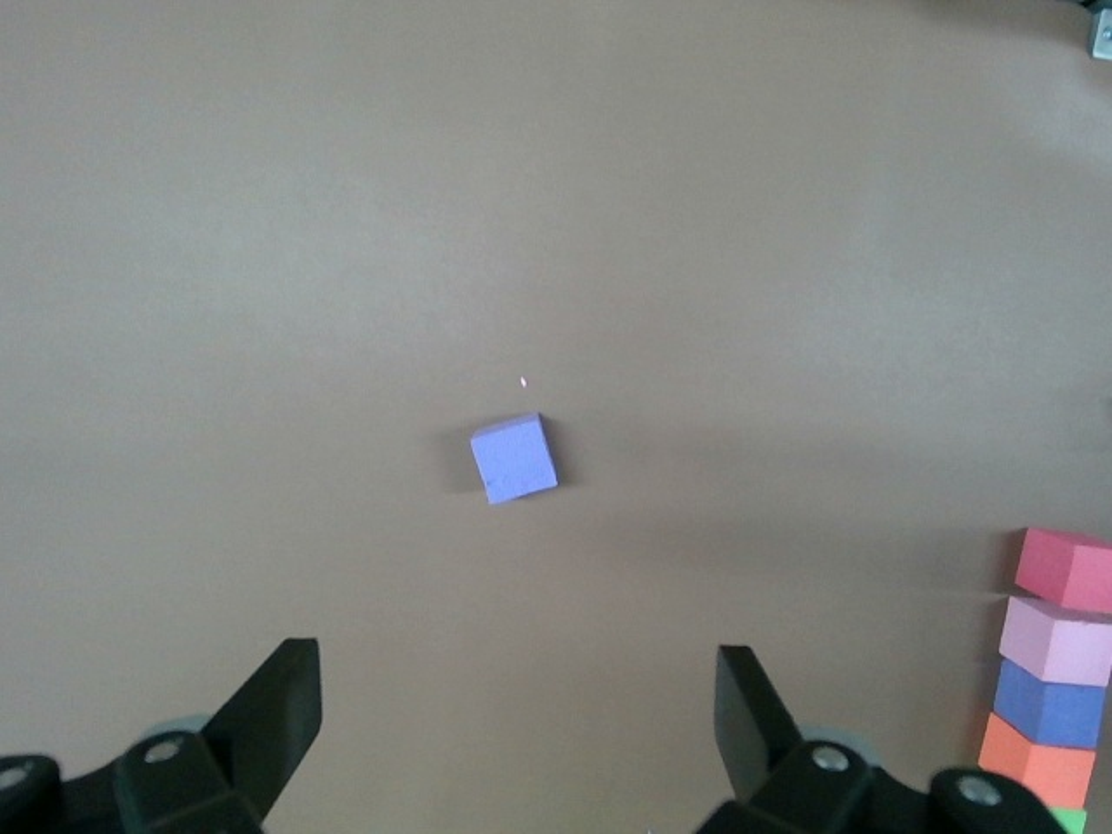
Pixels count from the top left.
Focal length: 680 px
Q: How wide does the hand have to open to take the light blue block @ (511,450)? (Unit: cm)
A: That'd be about 6.1 cm.
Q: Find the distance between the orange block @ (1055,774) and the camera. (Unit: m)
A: 0.626 m from the camera.
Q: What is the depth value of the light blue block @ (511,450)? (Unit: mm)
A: Estimated at 579 mm.
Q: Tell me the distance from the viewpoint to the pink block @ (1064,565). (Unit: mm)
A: That's 611 mm.
